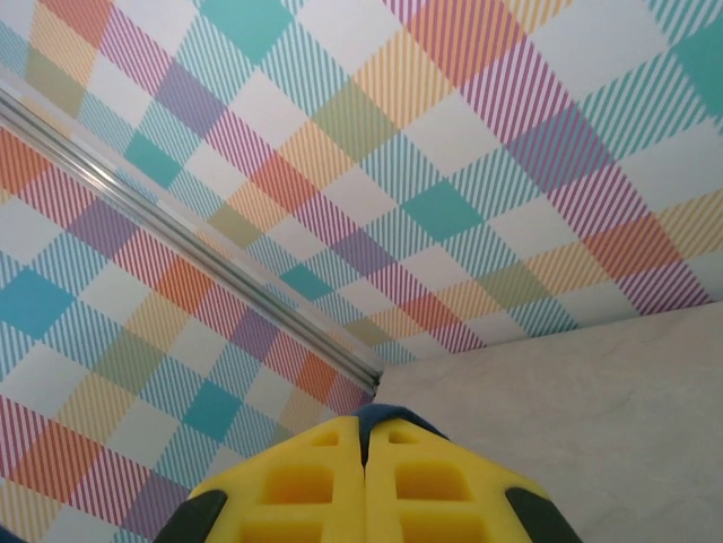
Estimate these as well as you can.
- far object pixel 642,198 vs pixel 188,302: pixel 188,302
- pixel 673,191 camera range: 19 inches
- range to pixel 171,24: 21 inches
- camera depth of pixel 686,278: 23 inches
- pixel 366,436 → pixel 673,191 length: 22 inches
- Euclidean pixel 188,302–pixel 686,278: 32 inches
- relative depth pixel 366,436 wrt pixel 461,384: -29 inches
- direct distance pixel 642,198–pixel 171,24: 24 inches
